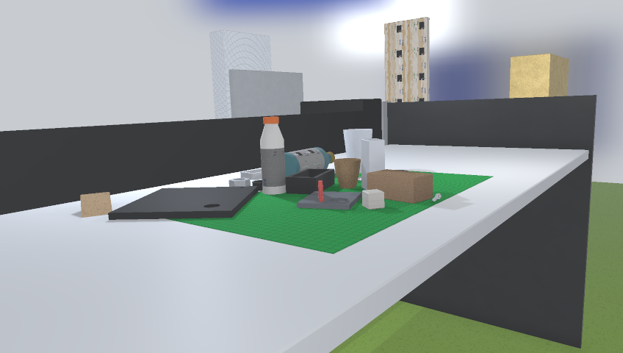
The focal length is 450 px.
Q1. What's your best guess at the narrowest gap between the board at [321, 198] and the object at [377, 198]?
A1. around 0.6 inches

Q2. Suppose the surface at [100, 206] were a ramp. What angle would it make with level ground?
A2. around 24 degrees

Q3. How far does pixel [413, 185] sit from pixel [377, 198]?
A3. around 2.8 inches

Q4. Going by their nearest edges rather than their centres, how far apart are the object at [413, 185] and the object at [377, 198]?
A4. around 1.7 inches

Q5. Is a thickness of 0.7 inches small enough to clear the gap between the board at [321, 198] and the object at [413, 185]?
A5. no

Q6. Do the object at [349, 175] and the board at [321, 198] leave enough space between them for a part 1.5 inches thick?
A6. yes

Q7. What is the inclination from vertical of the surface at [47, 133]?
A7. around 0 degrees

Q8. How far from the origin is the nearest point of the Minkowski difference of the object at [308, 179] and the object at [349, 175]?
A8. around 0.5 inches

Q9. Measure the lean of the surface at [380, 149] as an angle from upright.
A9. around 0 degrees

